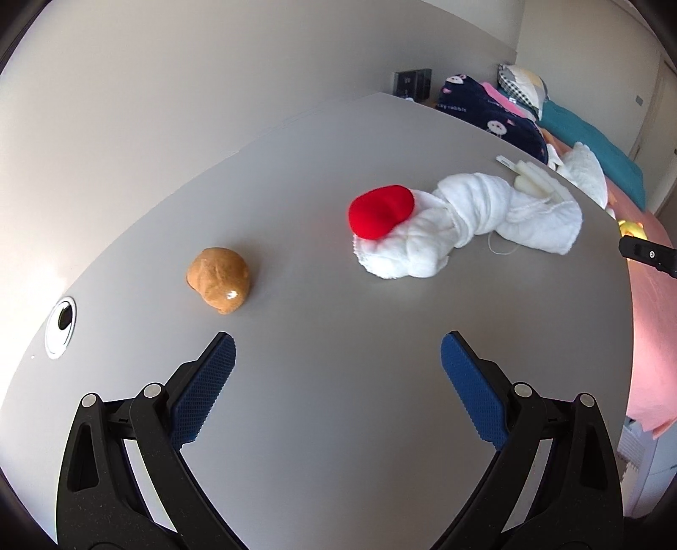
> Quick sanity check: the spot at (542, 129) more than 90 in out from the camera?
no
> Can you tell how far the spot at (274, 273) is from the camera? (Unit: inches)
It's roughly 6.8 in from the lens.
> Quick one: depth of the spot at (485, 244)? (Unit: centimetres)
Around 19.4 cm.
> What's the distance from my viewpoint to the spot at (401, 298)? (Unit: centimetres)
Somewhere near 16.5 cm.
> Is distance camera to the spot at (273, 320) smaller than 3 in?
no
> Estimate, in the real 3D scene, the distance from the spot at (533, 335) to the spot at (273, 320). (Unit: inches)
7.2 in or so.
